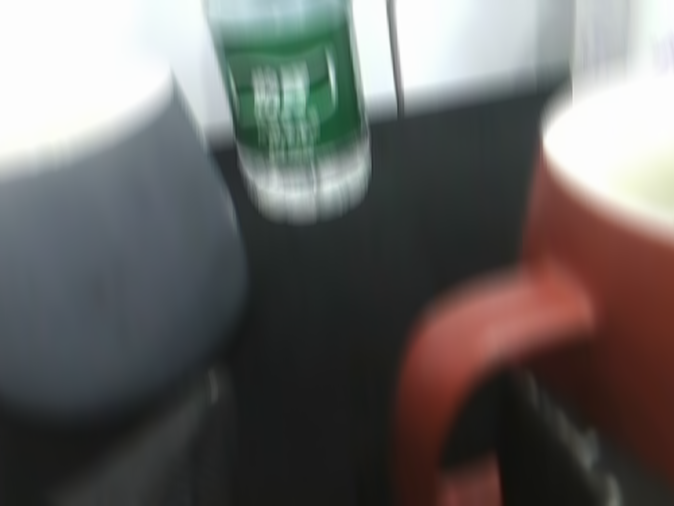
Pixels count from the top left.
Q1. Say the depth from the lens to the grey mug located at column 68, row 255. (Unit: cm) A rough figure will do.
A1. Roughly 16 cm

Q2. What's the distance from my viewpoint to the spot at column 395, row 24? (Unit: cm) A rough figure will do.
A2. Roughly 34 cm

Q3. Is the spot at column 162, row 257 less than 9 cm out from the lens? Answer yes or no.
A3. No

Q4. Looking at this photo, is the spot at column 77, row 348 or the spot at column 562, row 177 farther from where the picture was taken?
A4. The spot at column 77, row 348

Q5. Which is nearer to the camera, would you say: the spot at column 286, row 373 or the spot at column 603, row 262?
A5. The spot at column 603, row 262

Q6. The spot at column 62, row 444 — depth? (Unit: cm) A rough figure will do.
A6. Roughly 19 cm

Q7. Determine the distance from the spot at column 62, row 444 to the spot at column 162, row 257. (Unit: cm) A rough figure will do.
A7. Roughly 6 cm

